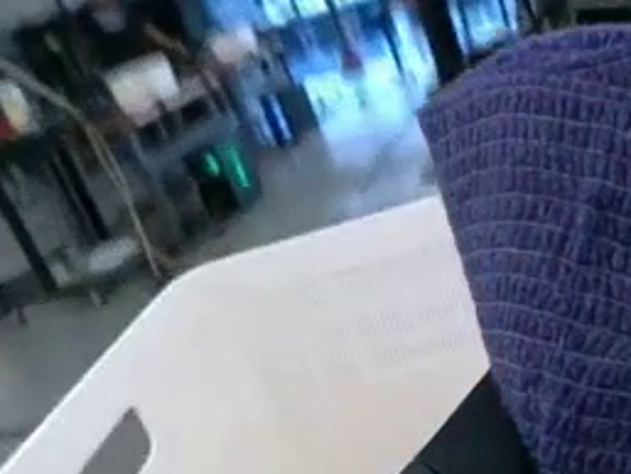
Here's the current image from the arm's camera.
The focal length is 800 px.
Which has the larger distance to the camera, the spot at pixel x=516, y=367 or the spot at pixel x=50, y=335? Reply in plain English. For the spot at pixel x=516, y=367 versus the spot at pixel x=50, y=335, the deeper object is the spot at pixel x=50, y=335.
How far does the spot at pixel x=45, y=65 sit from the spot at pixel x=300, y=295 in m? Reply in plain English. The Euclidean distance from the spot at pixel x=300, y=295 to the spot at pixel x=45, y=65 measures 4.66 m.
How far does the spot at pixel x=300, y=295 lie from the point of view of this shot in m? Reply in plain English. In camera coordinates, the spot at pixel x=300, y=295 has a depth of 0.49 m.
Could you check which is nearer to the camera, the spot at pixel x=141, y=170 or the spot at pixel x=266, y=128? Reply in plain English. Measured from the camera, the closer of the spot at pixel x=141, y=170 and the spot at pixel x=266, y=128 is the spot at pixel x=141, y=170.
